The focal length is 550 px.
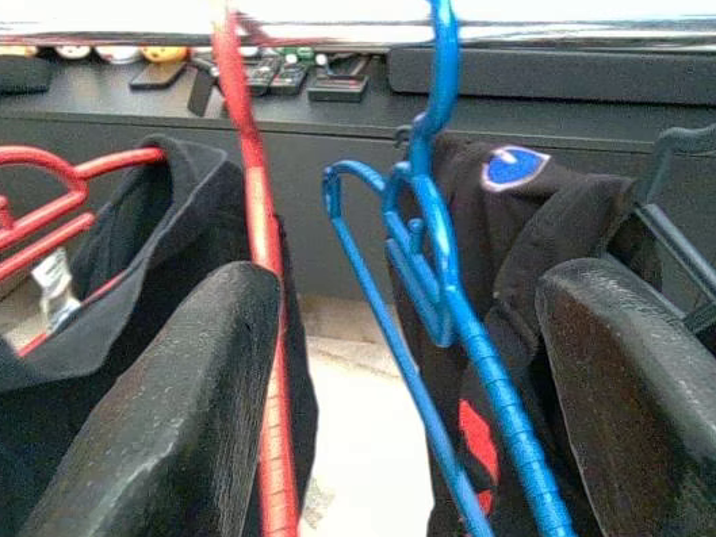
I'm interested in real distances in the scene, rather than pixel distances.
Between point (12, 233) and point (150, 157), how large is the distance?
3.08 inches

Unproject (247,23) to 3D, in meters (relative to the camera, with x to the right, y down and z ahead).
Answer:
(-0.041, -0.090, 0.199)

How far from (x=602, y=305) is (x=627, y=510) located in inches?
1.09

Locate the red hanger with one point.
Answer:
(256, 234)

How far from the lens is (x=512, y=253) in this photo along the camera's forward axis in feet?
0.886

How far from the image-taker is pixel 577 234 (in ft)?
0.824

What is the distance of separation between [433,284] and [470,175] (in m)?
0.087

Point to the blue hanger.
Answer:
[432,263]

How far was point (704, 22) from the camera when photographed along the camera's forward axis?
182 mm

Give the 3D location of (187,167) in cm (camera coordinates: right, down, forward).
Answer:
(-8.9, -5.3, 28.9)

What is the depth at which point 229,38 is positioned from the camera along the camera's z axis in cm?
19.3

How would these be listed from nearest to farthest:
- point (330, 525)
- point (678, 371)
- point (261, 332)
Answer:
1. point (678, 371)
2. point (261, 332)
3. point (330, 525)

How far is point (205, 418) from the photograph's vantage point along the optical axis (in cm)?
6.2

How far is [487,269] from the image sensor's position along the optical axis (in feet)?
0.964

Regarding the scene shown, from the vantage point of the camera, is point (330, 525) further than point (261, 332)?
Yes

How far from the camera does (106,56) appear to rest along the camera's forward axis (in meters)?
1.184

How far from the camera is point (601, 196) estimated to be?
24.5 centimetres

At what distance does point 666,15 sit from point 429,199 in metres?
0.105

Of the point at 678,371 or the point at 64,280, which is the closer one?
the point at 678,371
